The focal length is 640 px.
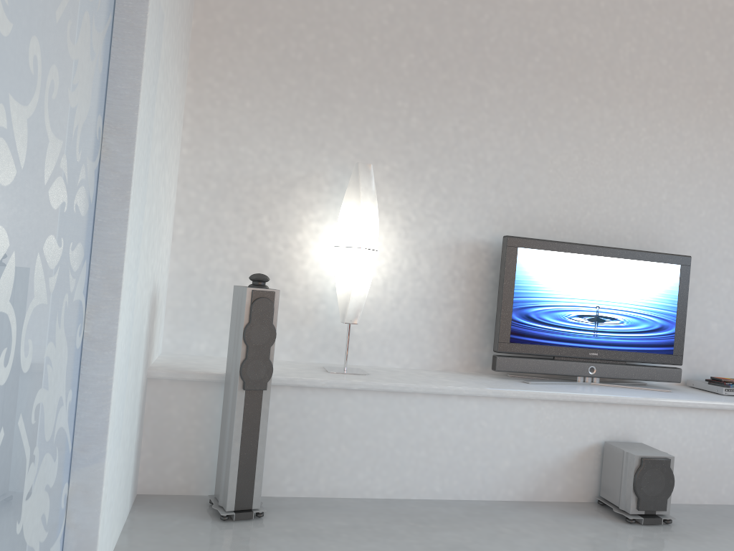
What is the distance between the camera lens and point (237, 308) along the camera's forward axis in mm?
3097

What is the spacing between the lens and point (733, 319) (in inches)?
185

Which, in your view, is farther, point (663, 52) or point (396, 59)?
point (663, 52)

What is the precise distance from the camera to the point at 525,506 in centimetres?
361

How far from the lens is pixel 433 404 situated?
359 centimetres

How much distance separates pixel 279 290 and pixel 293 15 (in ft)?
6.36

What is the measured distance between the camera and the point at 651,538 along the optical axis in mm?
3293

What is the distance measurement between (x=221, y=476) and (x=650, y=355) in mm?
2908

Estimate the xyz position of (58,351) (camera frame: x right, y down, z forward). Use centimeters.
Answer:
(-88, 21, 181)

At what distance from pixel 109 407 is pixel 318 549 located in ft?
3.95

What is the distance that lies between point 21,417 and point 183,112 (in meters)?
2.71

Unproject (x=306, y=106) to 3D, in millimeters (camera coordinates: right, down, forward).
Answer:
(-384, -1070, 4031)

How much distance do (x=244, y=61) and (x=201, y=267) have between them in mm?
1304

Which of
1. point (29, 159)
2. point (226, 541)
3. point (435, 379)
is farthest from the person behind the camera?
point (435, 379)

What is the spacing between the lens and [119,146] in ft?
6.95

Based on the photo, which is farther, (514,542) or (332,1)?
(332,1)

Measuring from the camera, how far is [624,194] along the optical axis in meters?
4.51

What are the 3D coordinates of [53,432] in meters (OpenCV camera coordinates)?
(-0.90, 0.45, 1.83)

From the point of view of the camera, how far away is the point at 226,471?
3.06 m

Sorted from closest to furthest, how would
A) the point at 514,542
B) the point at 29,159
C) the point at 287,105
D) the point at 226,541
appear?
the point at 29,159
the point at 226,541
the point at 514,542
the point at 287,105

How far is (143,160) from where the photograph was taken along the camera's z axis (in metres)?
2.45

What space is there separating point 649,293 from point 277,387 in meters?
2.58
